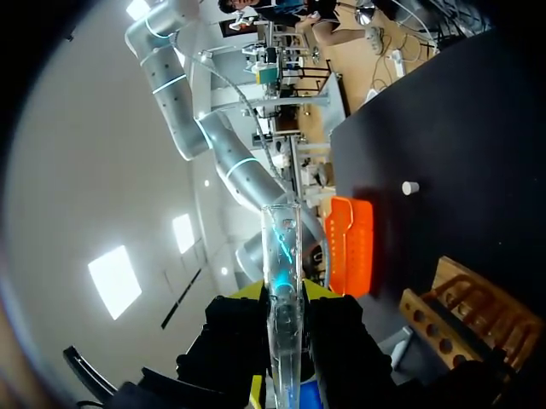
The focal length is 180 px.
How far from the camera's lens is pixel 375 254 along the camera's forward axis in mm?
409

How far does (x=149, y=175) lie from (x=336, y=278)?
261.2 centimetres

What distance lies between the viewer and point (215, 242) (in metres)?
4.314

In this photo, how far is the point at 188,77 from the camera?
9.726 ft

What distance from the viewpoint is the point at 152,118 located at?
1951mm

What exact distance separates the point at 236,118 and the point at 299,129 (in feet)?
6.402

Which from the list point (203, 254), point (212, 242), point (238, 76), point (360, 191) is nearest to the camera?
point (360, 191)

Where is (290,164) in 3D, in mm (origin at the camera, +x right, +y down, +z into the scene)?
(84, -486, 1751)

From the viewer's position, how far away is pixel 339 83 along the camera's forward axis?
5.753ft

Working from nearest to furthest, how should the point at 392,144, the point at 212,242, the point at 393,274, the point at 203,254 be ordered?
the point at 392,144, the point at 393,274, the point at 203,254, the point at 212,242

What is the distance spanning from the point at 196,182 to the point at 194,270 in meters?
1.828

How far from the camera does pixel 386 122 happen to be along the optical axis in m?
0.283

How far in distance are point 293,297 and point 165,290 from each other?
2.675 metres

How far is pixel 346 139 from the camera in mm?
484

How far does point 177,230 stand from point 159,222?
460mm

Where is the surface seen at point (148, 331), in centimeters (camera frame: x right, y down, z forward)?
(-153.6, 135.5, 130.6)

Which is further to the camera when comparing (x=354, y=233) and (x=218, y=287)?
(x=218, y=287)

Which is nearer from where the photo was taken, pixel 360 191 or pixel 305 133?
pixel 360 191

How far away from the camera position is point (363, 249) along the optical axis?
41.1 centimetres

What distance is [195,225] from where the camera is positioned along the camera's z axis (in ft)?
11.481

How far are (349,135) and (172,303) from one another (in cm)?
282.9

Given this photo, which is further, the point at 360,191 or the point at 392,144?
the point at 360,191

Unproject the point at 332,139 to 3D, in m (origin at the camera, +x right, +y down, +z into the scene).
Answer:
(0.180, -0.264, 0.594)
